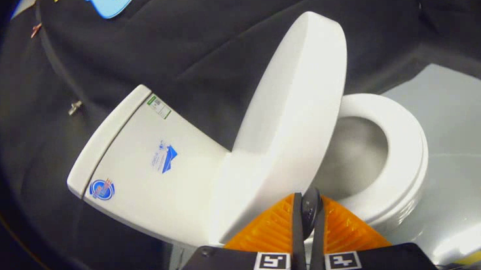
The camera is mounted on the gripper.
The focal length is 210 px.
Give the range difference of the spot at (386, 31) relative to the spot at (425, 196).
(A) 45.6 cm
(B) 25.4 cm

(B) 25.4 cm

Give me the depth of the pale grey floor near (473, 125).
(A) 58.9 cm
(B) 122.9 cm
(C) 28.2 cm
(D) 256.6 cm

(C) 28.2 cm

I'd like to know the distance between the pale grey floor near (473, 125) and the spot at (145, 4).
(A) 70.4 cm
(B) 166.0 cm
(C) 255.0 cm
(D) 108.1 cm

(D) 108.1 cm

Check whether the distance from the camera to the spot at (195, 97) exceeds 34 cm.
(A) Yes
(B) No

(A) Yes

